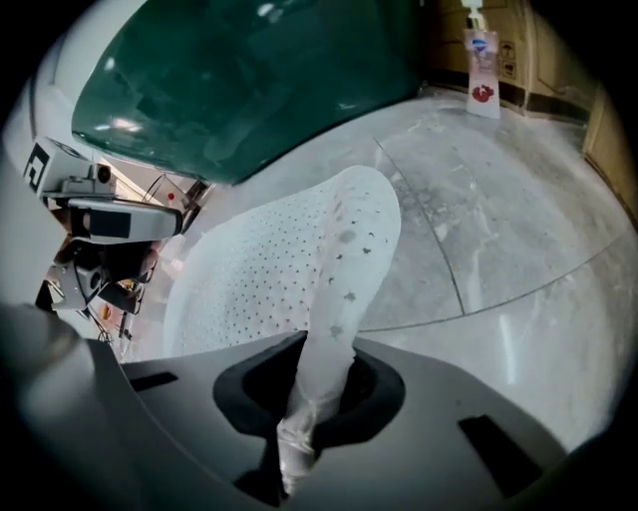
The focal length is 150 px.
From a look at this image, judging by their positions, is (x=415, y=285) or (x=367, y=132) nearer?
(x=415, y=285)

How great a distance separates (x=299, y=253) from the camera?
0.522ft

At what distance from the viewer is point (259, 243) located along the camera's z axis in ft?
0.653

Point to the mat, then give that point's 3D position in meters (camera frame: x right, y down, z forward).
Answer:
(270, 269), at (-0.054, 0.017, 0.165)

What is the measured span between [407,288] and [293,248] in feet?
0.395

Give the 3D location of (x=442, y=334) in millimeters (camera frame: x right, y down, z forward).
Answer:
(90, 58, 84)

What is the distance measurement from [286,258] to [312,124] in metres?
0.388

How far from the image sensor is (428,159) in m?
0.161

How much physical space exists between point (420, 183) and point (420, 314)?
150mm

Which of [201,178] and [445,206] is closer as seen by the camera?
[445,206]

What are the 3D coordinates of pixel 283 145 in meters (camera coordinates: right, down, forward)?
(-0.098, -0.309, 0.362)

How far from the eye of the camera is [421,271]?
11.2cm

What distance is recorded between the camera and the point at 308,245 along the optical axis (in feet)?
0.523

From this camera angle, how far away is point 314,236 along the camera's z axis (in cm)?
16.2

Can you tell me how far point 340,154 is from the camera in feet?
0.851

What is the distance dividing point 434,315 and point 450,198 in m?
0.125

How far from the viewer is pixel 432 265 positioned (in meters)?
0.110

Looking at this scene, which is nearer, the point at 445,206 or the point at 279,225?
the point at 445,206
